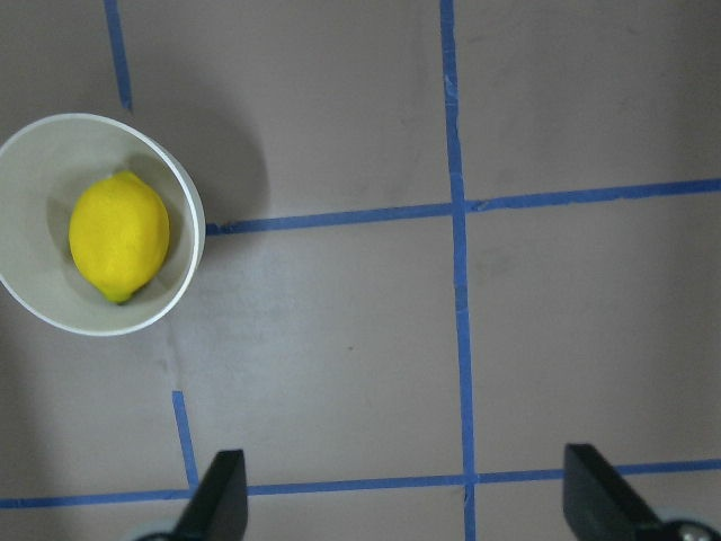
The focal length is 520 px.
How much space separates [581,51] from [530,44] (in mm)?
37

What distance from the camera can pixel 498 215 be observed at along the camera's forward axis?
1.327 ft

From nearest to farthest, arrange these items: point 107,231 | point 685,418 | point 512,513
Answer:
point 107,231, point 685,418, point 512,513

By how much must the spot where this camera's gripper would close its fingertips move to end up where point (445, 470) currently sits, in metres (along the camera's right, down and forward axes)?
(0.061, 0.118, 0.299)

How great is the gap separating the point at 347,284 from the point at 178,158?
16.4cm

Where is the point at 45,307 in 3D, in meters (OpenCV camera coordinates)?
(-0.225, 0.026, 0.371)

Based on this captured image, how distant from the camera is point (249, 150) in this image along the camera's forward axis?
40.2 cm

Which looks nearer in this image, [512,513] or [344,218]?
[344,218]

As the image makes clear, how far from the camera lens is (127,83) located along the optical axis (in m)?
0.395

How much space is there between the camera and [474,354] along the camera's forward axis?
432 millimetres

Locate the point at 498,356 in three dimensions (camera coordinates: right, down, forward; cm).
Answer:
(11.2, 7.1, 43.2)

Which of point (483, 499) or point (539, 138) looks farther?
point (483, 499)

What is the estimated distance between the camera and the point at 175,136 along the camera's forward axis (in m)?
0.402

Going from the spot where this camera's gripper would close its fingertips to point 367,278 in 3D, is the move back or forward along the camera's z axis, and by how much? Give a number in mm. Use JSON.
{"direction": "forward", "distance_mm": 261}

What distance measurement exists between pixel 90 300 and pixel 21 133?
127 millimetres

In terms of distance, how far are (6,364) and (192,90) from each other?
29.0 centimetres

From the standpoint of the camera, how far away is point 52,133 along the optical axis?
1.146 feet

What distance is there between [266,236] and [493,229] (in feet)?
0.587

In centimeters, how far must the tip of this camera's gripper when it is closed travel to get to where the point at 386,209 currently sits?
26.9

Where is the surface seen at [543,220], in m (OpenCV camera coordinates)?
(0.139, -0.039, 0.404)

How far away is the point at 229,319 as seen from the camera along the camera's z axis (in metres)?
0.435

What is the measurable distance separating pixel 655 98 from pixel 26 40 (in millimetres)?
467

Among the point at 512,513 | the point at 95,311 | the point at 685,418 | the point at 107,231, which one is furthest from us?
the point at 512,513

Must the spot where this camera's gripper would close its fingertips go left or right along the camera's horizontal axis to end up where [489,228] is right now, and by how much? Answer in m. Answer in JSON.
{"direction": "right", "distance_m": 0.087}

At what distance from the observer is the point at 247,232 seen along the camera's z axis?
1.368 feet

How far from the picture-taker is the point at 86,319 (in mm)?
379
